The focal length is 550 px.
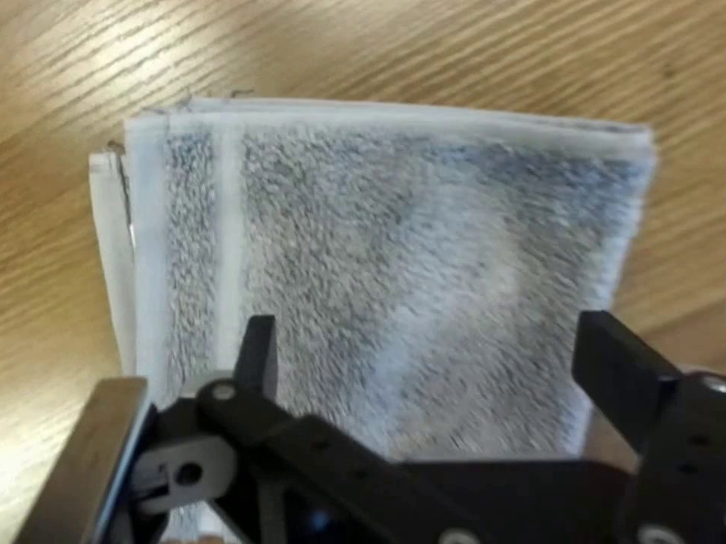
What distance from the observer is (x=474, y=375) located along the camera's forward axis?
201 millimetres

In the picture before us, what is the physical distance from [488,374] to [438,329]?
0.081 feet

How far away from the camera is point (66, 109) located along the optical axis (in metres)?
0.187

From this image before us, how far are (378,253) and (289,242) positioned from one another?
0.031 meters

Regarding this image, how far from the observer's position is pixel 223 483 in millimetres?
114

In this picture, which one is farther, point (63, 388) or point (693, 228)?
point (63, 388)

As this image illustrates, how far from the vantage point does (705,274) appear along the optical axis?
0.191 metres

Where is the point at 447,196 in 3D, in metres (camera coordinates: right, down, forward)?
(0.028, -0.025, 0.186)

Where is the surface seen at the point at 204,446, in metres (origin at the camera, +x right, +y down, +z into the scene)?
(-0.032, 0.035, 0.109)

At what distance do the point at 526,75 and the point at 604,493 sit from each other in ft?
0.429

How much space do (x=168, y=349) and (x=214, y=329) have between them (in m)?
0.019

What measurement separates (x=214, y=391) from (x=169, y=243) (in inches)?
3.72

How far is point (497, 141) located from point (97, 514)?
0.150 m

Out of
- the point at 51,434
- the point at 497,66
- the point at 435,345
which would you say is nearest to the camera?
the point at 497,66

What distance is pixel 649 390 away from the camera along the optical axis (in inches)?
5.12

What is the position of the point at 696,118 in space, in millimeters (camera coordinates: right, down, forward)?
(103, -48, 178)

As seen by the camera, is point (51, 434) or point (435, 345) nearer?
point (435, 345)

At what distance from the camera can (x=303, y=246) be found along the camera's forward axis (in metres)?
0.191

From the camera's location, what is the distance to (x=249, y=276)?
0.193 m

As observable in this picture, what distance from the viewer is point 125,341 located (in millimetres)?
207

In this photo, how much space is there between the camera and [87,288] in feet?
0.673

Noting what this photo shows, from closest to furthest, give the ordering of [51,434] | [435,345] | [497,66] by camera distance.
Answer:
[497,66] < [435,345] < [51,434]

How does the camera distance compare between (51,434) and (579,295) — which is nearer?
(579,295)
